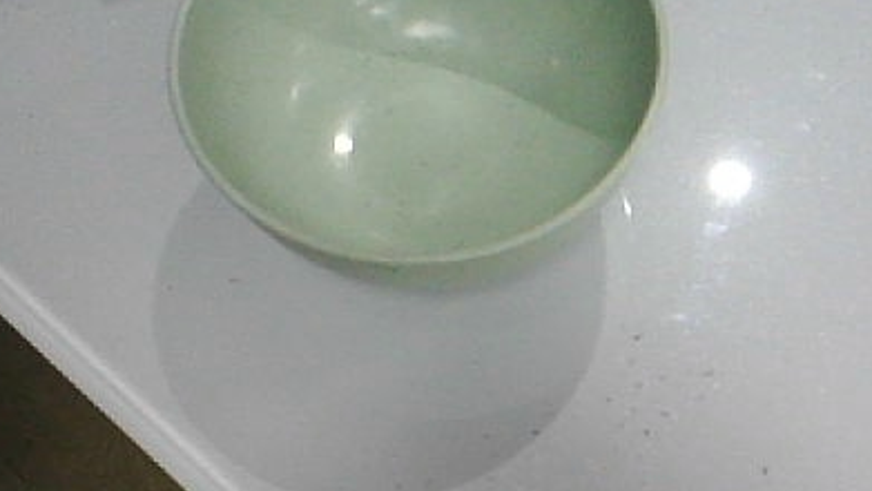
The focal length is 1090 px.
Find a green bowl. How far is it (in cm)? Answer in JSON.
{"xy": [413, 76], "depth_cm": 34.3}
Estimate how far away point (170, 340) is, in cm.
32.8
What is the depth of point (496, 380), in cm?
31.9
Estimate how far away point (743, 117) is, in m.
0.355
